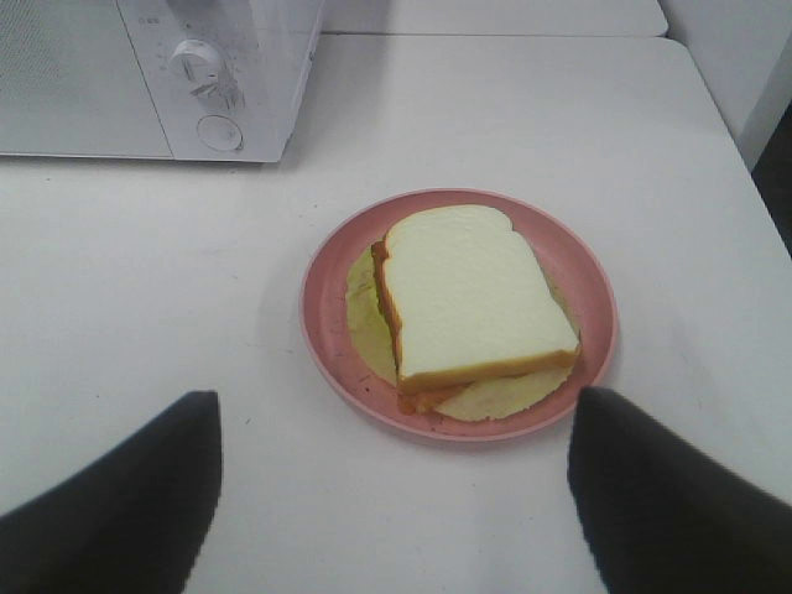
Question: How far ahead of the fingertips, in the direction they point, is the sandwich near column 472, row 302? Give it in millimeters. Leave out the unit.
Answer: 248

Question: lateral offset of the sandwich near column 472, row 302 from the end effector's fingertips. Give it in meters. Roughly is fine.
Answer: right 0.05

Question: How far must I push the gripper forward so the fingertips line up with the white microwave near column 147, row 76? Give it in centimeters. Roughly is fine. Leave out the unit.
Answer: 39

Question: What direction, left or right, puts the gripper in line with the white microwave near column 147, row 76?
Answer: left

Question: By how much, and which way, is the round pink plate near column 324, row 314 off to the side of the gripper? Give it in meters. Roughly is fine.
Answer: left 0.04

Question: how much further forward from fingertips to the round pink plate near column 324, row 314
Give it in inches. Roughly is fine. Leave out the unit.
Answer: 11

